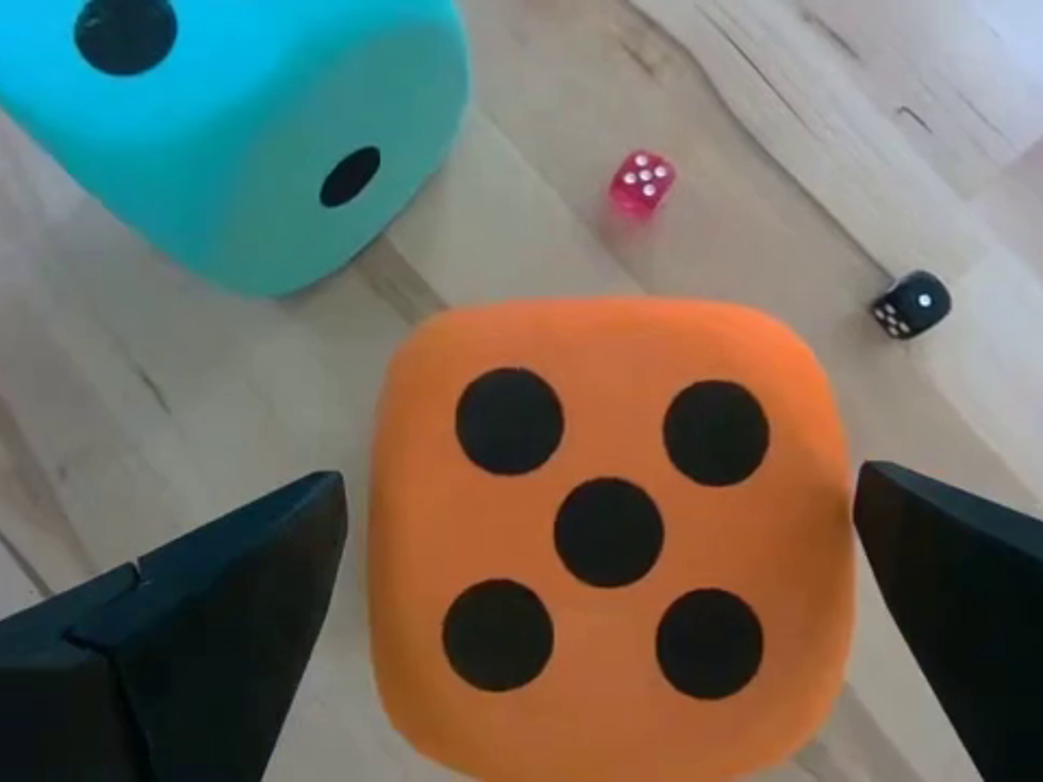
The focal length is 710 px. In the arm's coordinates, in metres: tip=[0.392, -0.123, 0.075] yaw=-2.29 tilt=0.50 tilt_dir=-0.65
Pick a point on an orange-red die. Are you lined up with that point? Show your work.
Orange-red die: at (607, 533)
Where the gripper would land: (618, 508)
Gap right in the image ≈ -0.002 m
Gap up in the image ≈ -0.003 m
Image right, in the arm's axes = (cos(yaw), sin(yaw)) = (cos(-2.29), sin(-2.29)) = (-0.659, -0.752)
Image up, in the arm's axes = (-sin(yaw), cos(yaw)) = (0.752, -0.659)
Move = gap right × image right + gap up × image up = -0.002 × (-0.659, -0.752) + (-0.003) × (0.752, -0.659) = (-0.001, 0.003) m
Target = tip + move = (0.392, -0.123) + (-0.001, 0.003) = (0.391, -0.120) m
Distance to move = √((-0.001)² + 0.003²) = 0.003 m
Lined up (within 0.02 m)? 0.003 < 0.02, so yes
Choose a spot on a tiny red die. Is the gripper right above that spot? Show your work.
Tiny red die: at (642, 183)
Where the gripper would land: (618, 508)
Gap right in the image ≈ 0.010 m
Gap up in the image ≈ 0.082 m
Image right, in the arm's axes = (cos(yaw), sin(yaw)) = (cos(-2.29), sin(-2.29)) = (-0.659, -0.752)
Image up, in the arm's axes = (-sin(yaw), cos(yaw)) = (0.752, -0.659)
Move = gap right × image right + gap up × image up = 0.010 × (-0.659, -0.752) + 0.082 × (0.752, -0.659) = (0.055, -0.062) m
Target = tip + move = (0.392, -0.123) + (0.055, -0.062) = (0.447, -0.185) m
Distance to move = √(0.055² + (-0.062)²) = 0.083 m
Lined up (within 0.02 m)? 0.083 ≥ 0.02, so no
